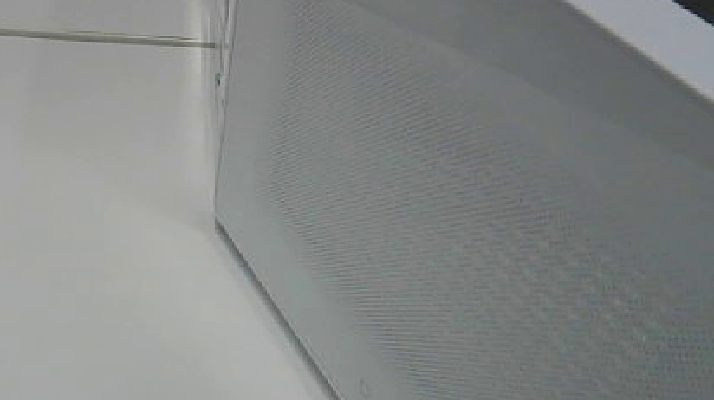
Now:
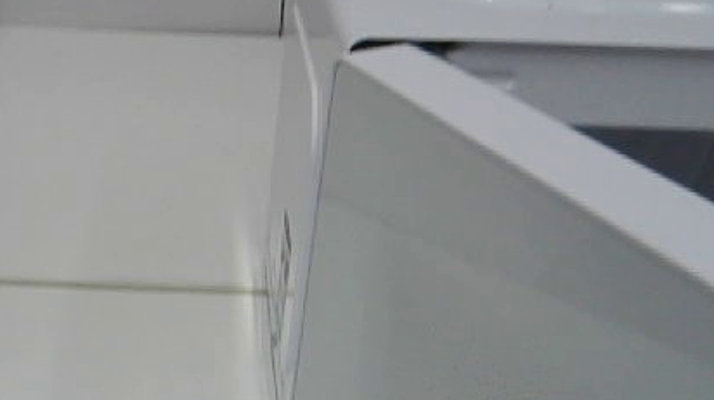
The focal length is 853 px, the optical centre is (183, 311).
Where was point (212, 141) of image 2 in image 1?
out of view
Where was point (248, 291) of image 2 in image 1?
[198, 44]
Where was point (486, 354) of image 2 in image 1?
[358, 28]
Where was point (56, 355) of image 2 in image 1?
[27, 94]
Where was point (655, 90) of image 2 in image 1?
out of view
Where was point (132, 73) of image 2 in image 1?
out of view
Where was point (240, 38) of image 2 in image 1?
out of view
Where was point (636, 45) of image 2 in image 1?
out of view
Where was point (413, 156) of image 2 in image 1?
out of view
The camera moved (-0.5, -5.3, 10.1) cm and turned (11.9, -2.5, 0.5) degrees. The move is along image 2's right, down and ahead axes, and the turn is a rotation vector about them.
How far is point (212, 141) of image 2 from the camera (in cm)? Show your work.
Same point in image 1: out of view, so can't triangulate
Estimated depth ≈ 80.4 cm
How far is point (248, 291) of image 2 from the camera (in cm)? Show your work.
Same point in image 1: (198, 44)
Lens distortion: small
With the camera's turn undone = (198, 44) rotated by (-11.9, 2.5, -0.5) degrees = (233, 229)
Disparity in y = 229 - 291 = -62 px
Pixels from centre = 229 - 311 = -82 px
Depth = (focal length · move down - pixels from centre · move ahead) / disparity = (853 · (-5.3) - (-82) · 10.1) / (-62) = (-4520.9 - (-828.2)) / (-62) = -3692.7 / (-62) = 59.6 cm
